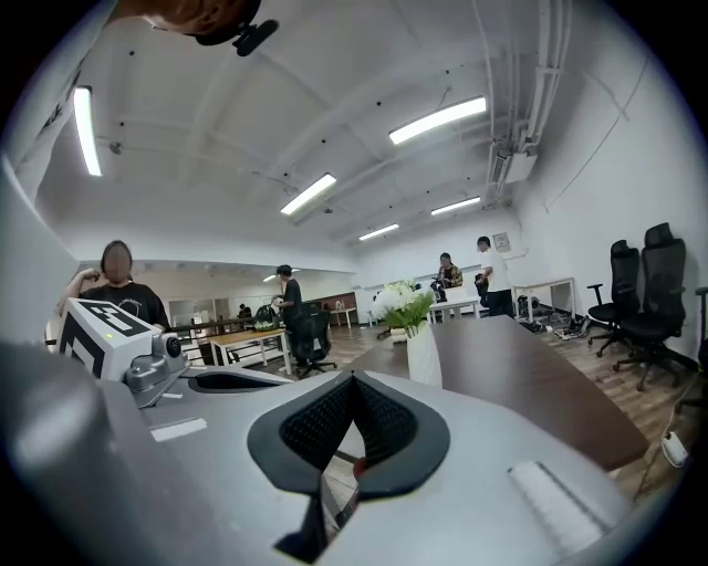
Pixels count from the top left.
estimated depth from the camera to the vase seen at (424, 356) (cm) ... 31
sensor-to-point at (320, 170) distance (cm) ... 279
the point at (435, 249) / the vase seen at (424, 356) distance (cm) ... 521
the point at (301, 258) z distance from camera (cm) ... 437
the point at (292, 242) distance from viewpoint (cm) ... 419
